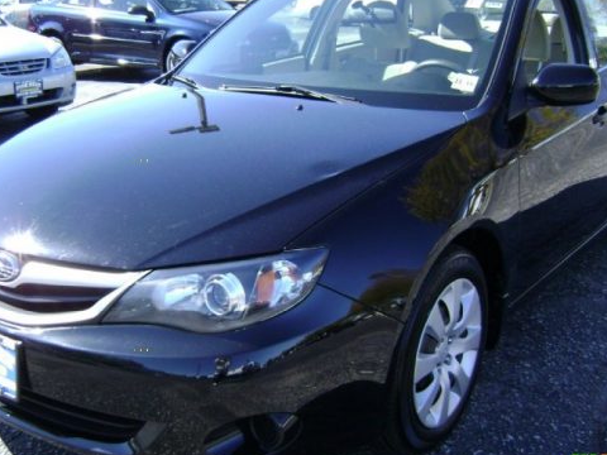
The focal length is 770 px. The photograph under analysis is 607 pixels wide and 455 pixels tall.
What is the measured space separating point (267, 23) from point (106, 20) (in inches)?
343

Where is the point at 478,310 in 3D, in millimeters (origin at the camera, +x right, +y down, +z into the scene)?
(623, 294, 2767)

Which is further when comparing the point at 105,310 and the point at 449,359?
the point at 449,359

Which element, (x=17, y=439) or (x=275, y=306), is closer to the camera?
(x=275, y=306)

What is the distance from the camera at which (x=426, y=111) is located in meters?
2.84

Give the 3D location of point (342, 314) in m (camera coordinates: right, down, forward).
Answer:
(0.10, 0.23, 2.09)

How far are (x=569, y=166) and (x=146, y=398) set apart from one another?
216 cm

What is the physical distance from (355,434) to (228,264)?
2.06 ft

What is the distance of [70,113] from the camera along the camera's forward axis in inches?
129

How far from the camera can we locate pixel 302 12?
150 inches

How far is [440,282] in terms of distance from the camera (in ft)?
8.00

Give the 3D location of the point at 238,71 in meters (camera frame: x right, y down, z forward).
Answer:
(-0.30, -0.72, 3.51)

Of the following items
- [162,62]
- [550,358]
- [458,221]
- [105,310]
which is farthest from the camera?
[162,62]

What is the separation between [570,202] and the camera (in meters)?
3.41

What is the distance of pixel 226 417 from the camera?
2.00 m

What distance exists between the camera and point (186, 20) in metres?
10.9

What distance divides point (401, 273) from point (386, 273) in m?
0.06

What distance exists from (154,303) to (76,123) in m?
1.32

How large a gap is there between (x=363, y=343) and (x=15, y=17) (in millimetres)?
14865

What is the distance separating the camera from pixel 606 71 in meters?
3.80

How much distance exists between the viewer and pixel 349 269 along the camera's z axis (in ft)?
7.00

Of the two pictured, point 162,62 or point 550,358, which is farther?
point 162,62

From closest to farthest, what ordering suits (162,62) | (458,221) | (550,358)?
(458,221)
(550,358)
(162,62)
